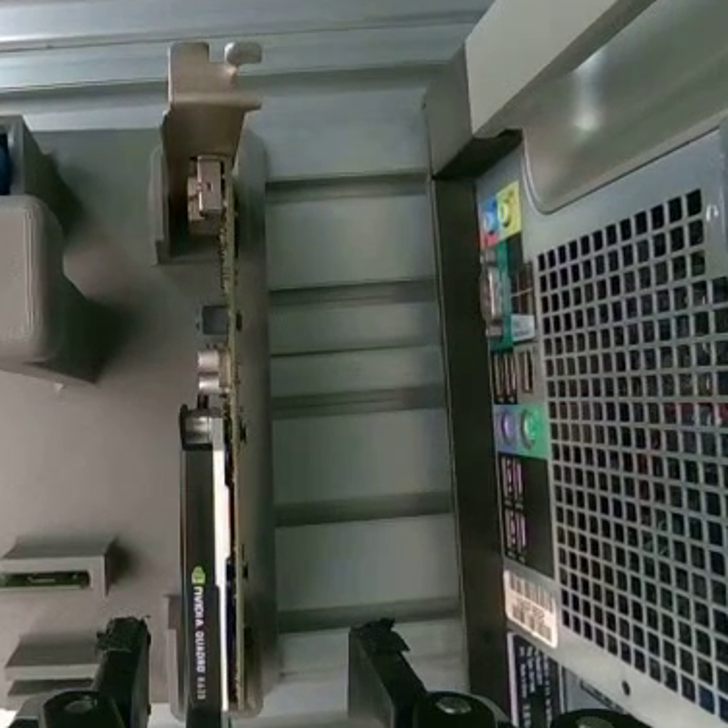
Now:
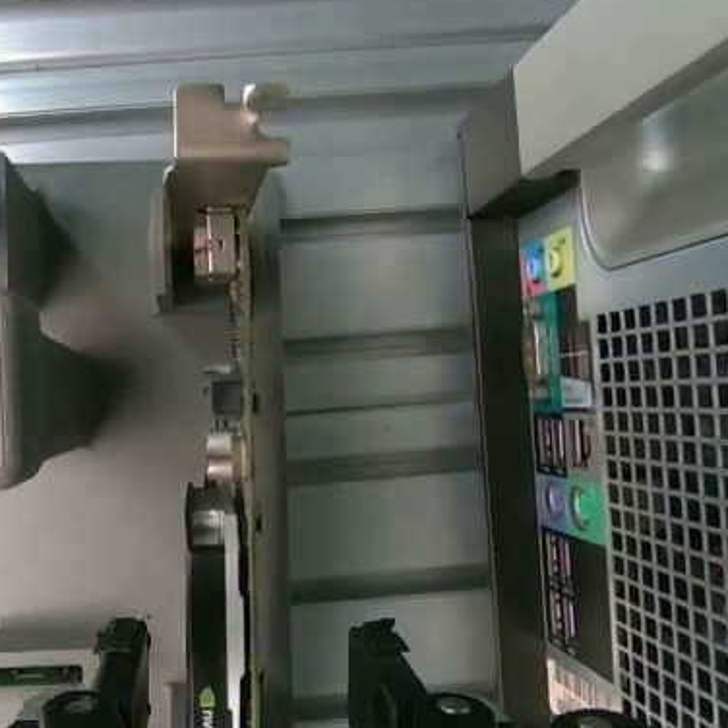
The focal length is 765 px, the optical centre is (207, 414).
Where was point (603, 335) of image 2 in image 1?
[542, 272]
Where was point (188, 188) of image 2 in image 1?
[181, 136]
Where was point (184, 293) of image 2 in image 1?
[180, 243]
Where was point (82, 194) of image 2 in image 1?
[88, 159]
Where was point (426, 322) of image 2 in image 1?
[397, 274]
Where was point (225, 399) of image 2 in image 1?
[213, 321]
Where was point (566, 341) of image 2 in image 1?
[515, 282]
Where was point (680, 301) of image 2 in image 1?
[598, 233]
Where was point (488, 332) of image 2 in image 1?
[450, 280]
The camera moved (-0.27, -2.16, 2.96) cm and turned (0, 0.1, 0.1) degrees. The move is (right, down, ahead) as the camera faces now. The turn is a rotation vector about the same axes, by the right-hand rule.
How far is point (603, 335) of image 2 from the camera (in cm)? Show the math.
Same point in image 1: (542, 272)
Lens distortion: small
Corrected for the turn = (542, 272) rotated by (0, -0.1, -0.1) degrees = (540, 272)
Disparity in x = 540 - 603 = -63 px
Pixels from centre = 540 - 207 = 333 px
Depth = (focal length * move right - pixels from centre * move ahead) / disparity = (765 * (-0.27) - 333 * 2.96) / (-63) = (-206.55 - 985.68) / (-63) = -1192.23 / (-63) = 18.9 cm
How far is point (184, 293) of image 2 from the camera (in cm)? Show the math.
Same point in image 1: (180, 243)
Lens distortion: small
Corrected for the turn = (180, 243) rotated by (0, -0.1, -0.1) degrees = (178, 243)
Disparity in y = 243 - 293 = -50 px
Pixels from centre = 243 - 414 = -171 px
Depth = (focal length * move down - pixels from centre * move ahead) / disparity = (765 * (-2.16) - (-171) * 2.96) / (-50) = (-1652.4 - (-506.16)) / (-50) = -1146.24 / (-50) = 22.9 cm
